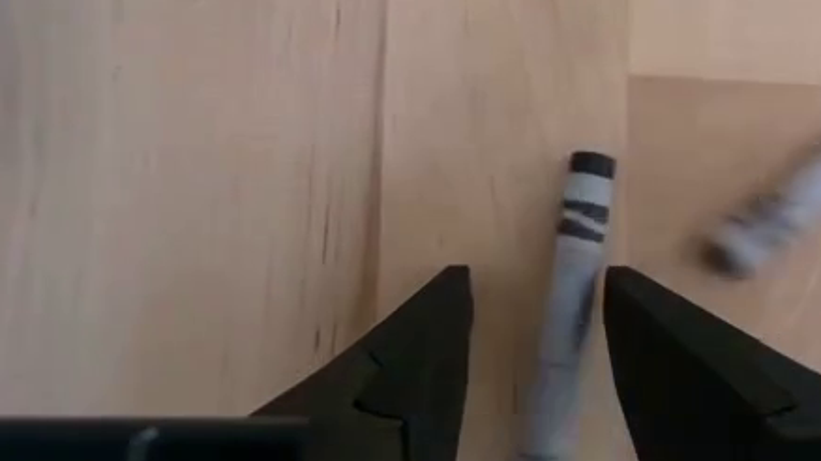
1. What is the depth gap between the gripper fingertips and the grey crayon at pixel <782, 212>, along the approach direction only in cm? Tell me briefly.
Looks like 0.7 cm.
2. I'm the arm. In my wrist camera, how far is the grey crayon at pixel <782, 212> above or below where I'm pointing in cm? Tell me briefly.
Nudge it 1.2 cm up.
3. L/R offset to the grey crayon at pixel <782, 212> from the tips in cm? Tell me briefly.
Just about 4.4 cm to the right.
